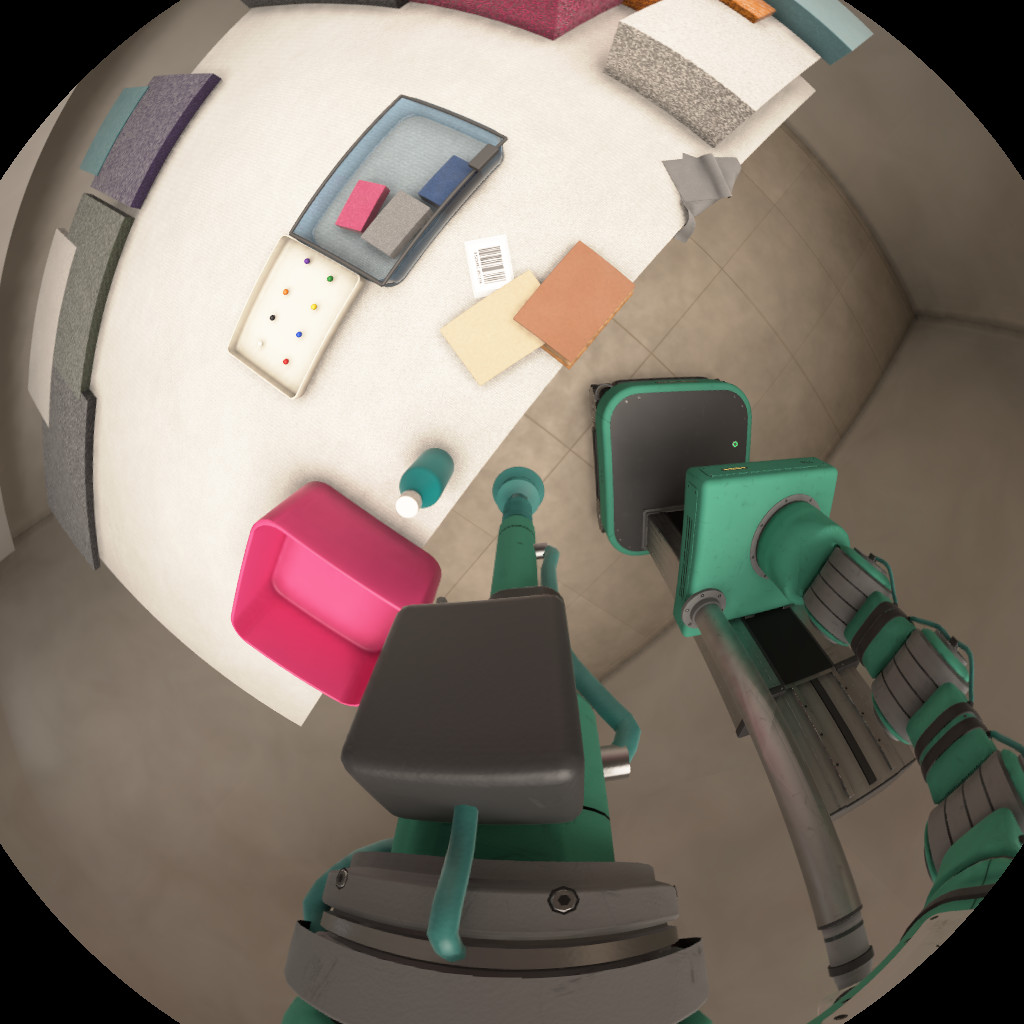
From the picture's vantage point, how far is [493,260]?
1.392 feet

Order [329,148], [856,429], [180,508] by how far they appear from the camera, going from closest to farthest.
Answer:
[329,148], [180,508], [856,429]

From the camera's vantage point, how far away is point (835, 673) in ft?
1.36

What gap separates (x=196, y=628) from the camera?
0.78 m

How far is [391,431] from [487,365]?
180 millimetres

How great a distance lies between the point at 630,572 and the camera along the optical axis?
1.48 meters

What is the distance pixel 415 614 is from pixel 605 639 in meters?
1.75

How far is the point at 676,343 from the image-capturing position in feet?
3.59

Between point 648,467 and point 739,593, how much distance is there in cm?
52.3

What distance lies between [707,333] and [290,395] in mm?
1272

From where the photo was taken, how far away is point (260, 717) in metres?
1.37

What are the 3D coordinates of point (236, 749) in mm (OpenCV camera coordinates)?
(-1320, 1138, 1146)

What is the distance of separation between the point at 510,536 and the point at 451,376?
0.41m

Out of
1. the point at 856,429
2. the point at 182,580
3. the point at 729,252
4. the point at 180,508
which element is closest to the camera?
the point at 180,508

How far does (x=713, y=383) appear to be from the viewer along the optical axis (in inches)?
35.75

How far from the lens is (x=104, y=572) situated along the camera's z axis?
111.9 centimetres

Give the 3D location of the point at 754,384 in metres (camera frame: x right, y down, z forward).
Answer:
(0.920, -0.484, 1.127)

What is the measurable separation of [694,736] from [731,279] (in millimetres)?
1698

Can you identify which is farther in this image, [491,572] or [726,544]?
[491,572]

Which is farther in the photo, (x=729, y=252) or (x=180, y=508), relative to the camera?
(x=729, y=252)

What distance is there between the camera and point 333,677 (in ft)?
2.03

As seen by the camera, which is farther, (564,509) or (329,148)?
(564,509)

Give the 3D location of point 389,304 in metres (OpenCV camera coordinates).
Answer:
(-0.177, -0.300, 0.454)
